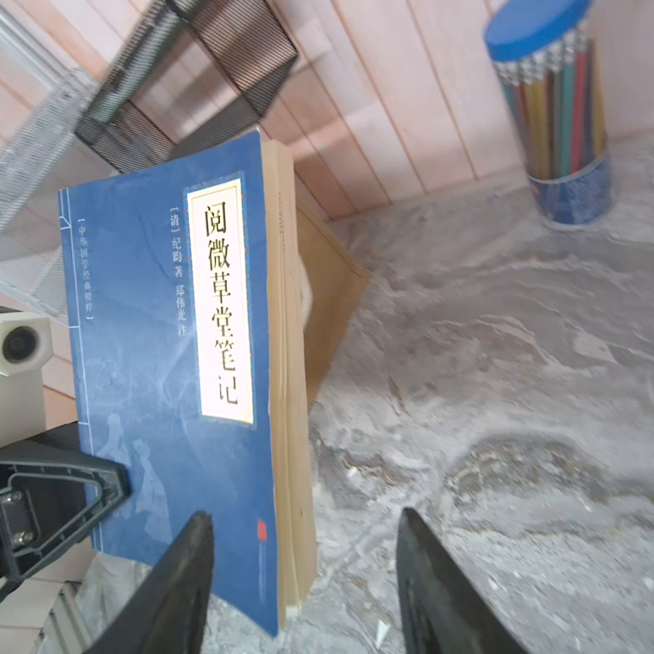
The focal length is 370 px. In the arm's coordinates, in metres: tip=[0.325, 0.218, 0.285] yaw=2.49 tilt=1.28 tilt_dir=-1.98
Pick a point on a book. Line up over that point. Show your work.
Book: pixel (180, 237)
Spot straight below the gripper: (560, 623)
Error right in the picture: about -0.048 m
Error up in the picture: about 0.119 m
Picture right, in the arm's axes = (cos(yaw), sin(yaw)) = (cos(2.49), sin(2.49)) = (-0.795, 0.606)
Picture up, in the arm's axes = (-sin(yaw), cos(yaw)) = (-0.606, -0.795)
Move = error right * picture right + error up * picture up = -0.048 * (-0.795, 0.606) + 0.119 * (-0.606, -0.795) = (-0.034, -0.124) m
Goal = tip + move = (0.325, 0.218) + (-0.034, -0.124) = (0.291, 0.094) m
Length of the move = sqrt((-0.034)^2 + (-0.124)^2) = 0.129 m
Lined up to begin with (within 0.02 m)? 0.129 >= 0.02, so no
